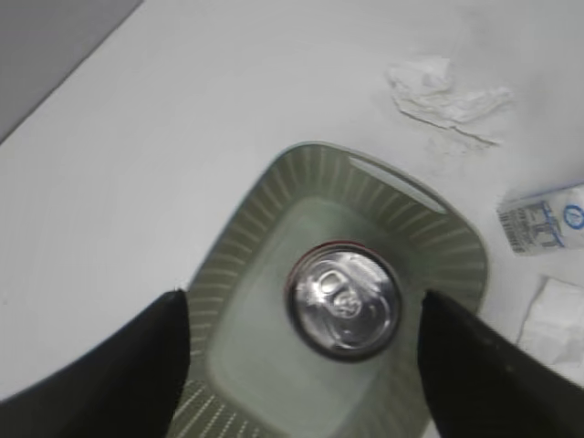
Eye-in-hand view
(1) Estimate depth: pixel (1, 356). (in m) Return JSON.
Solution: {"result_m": 0.345}
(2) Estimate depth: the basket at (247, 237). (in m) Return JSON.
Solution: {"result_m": 0.317}
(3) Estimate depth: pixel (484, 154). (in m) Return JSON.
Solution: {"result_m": 0.360}
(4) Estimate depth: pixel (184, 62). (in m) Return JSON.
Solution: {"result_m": 0.377}
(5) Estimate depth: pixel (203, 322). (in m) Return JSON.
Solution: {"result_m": 0.314}
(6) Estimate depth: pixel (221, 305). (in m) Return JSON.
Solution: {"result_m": 0.340}
